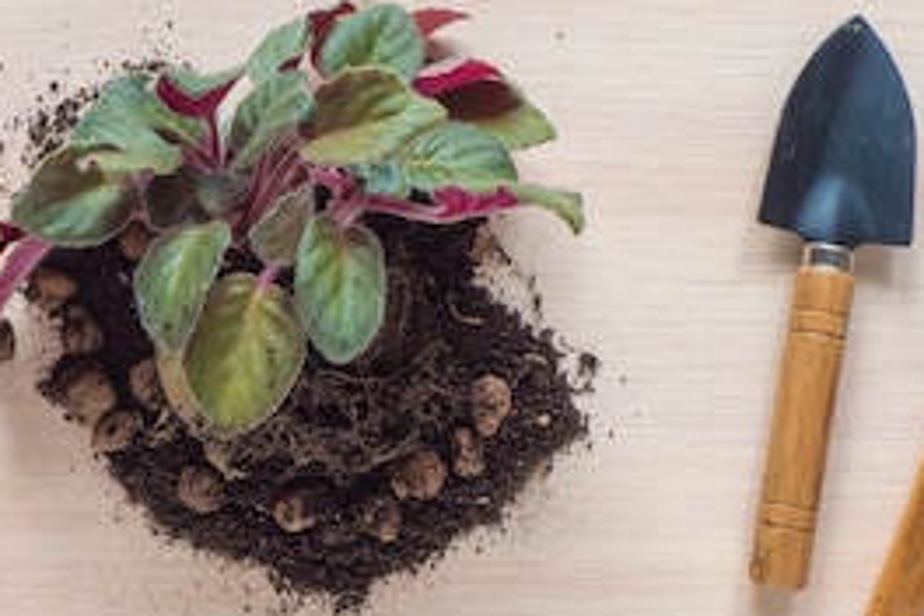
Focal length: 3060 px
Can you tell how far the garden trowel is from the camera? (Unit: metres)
Around 1.098 m.
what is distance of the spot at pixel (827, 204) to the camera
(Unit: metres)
Around 1.098 m.
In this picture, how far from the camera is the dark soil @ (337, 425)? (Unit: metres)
Around 1.080 m.
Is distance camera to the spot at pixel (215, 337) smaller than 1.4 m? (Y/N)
Y.
